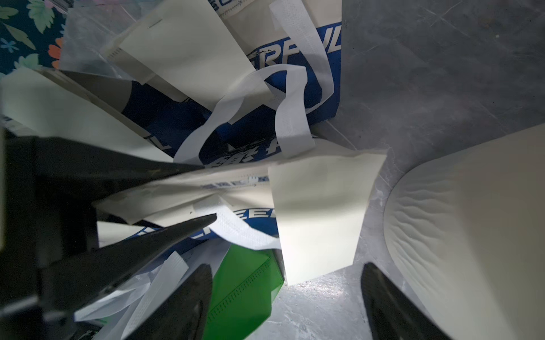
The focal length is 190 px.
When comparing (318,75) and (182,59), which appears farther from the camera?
(318,75)

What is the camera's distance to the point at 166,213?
0.143m

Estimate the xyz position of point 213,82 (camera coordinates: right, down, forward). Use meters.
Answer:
(-0.068, -0.078, 0.190)

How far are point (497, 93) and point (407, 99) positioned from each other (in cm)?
13.8

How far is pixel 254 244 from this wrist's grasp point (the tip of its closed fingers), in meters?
0.091

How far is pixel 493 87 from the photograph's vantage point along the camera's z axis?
31.9cm

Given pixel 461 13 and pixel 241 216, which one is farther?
pixel 461 13

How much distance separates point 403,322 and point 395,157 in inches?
12.81

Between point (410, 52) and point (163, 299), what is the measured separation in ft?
1.641

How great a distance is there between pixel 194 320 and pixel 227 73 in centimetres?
18.3

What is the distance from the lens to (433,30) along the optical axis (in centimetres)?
34.6

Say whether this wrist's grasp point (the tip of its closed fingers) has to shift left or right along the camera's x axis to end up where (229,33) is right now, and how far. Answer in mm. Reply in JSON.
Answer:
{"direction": "left", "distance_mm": 44}

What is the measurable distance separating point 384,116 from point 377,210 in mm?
159

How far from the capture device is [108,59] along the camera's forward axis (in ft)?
0.467

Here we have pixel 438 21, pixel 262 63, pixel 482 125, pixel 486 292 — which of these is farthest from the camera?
pixel 438 21

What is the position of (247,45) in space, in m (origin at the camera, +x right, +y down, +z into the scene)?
(-0.034, -0.113, 0.191)

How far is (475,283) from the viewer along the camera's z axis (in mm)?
140

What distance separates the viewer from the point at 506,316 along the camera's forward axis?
0.113 m

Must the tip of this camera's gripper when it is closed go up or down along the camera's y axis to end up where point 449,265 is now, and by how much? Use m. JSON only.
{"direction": "down", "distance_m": 0.032}

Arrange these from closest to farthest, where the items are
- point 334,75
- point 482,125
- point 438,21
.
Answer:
point 334,75 → point 482,125 → point 438,21

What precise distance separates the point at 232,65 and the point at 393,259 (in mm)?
357

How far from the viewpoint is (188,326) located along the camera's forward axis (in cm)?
8.4

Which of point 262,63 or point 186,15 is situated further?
point 262,63

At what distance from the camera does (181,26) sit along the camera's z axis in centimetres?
14.3

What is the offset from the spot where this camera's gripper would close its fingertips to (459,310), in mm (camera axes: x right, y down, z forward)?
(142, 59, 57)

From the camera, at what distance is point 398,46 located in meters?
0.355

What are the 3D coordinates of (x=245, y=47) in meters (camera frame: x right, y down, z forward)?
(-0.036, -0.112, 0.192)
